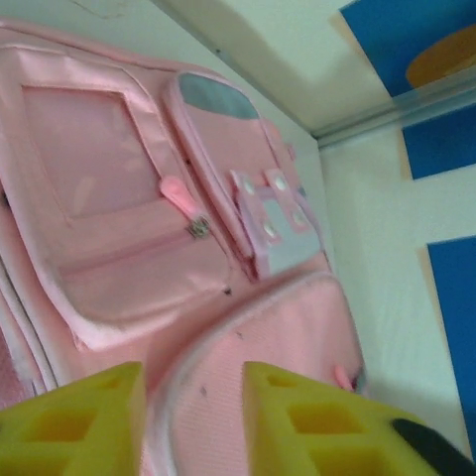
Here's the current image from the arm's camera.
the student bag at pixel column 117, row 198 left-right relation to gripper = Left
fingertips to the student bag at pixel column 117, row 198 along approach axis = 0.128 m
